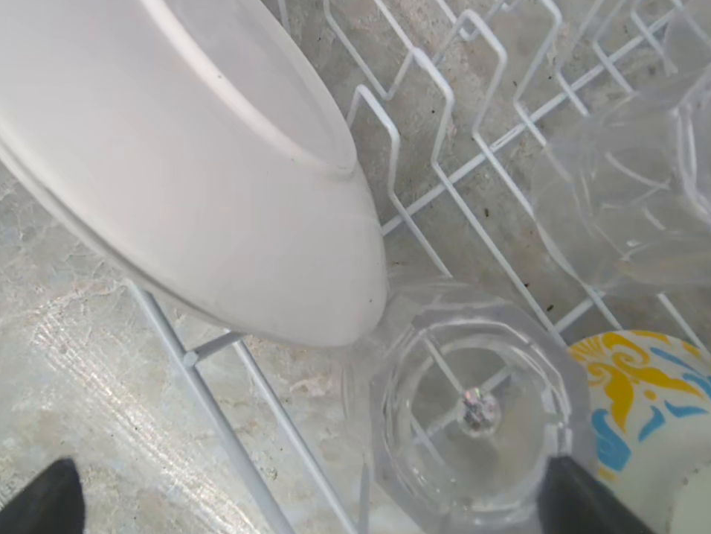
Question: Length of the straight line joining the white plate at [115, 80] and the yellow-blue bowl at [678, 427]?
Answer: around 215 millimetres

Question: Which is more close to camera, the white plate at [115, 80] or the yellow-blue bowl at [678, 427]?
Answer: the white plate

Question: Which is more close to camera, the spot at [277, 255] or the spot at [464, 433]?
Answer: the spot at [277, 255]

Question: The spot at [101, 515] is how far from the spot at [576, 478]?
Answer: around 243 millimetres

